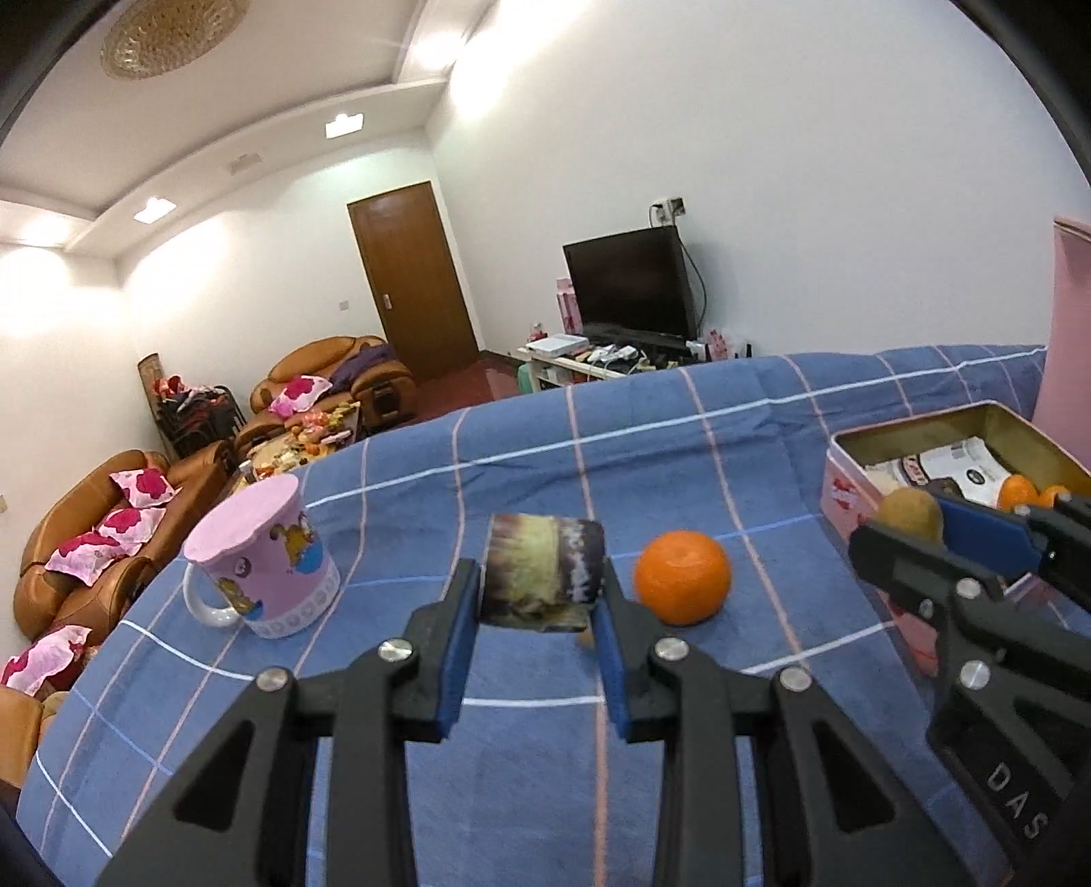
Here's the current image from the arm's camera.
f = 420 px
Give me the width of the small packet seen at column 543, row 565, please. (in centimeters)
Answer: 2.9 centimeters
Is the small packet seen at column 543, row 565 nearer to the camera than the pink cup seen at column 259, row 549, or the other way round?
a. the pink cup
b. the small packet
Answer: b
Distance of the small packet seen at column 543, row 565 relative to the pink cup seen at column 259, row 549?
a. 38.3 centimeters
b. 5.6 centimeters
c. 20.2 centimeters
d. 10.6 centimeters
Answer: c
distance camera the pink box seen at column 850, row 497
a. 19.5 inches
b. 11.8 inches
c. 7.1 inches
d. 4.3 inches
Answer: c
